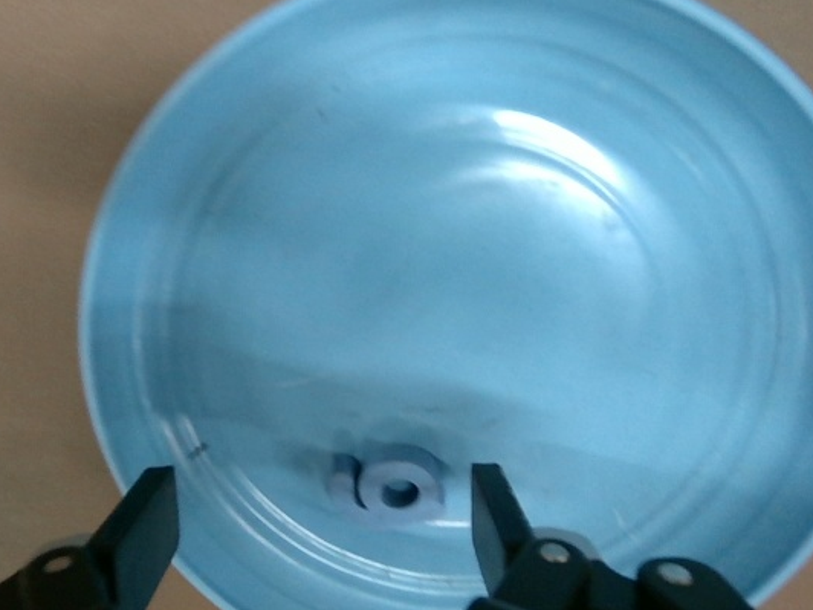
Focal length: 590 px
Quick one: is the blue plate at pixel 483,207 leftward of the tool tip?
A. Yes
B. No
B. No
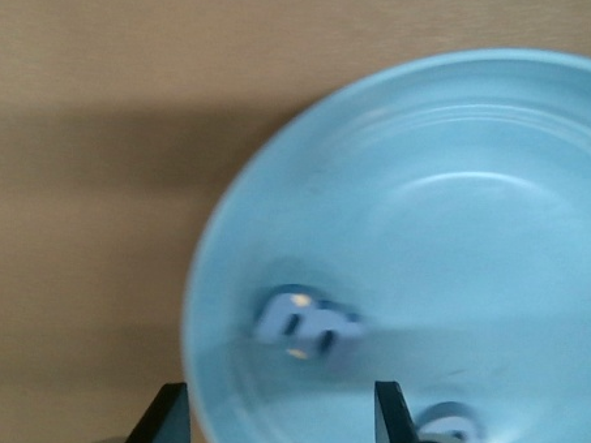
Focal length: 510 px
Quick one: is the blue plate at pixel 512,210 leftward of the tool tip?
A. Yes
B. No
B. No
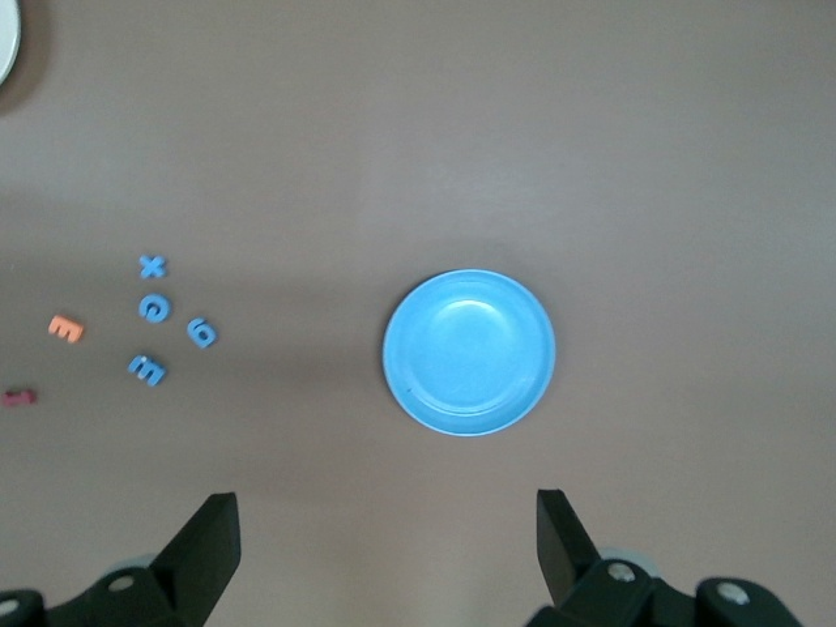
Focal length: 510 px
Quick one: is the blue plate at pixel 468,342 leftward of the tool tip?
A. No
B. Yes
A. No
